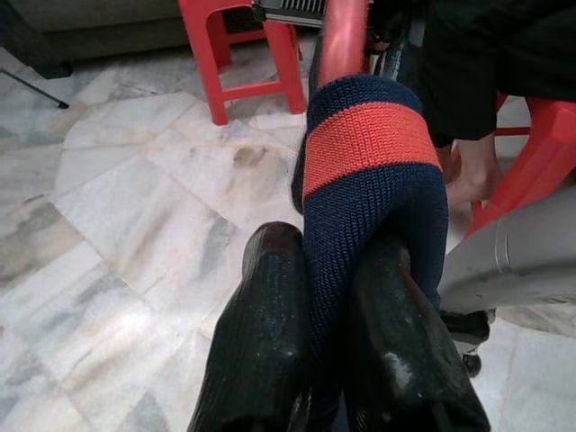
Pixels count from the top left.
Q: Along the viewing direction, how far away is the surface at (244, 175)? Report lengths in cm.
A: 113.9
Q: please estimate depth for the surface at (121, 211)
Report lengths in cm.
A: 113.6
Q: Could you tell me how far apart the spot at (364, 135) and the surface at (229, 150) really are? Report lengths in cm.
A: 116.6
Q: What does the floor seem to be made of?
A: It seems to be made of marble or similar stone tiles.
Q: Verify: the spot at (364, 135) has smaller depth from the camera than the surface at (52, 357). Return a boolean.
A: true
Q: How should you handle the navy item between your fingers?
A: grip it gently without overstretching it
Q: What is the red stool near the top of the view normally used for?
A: sitting on
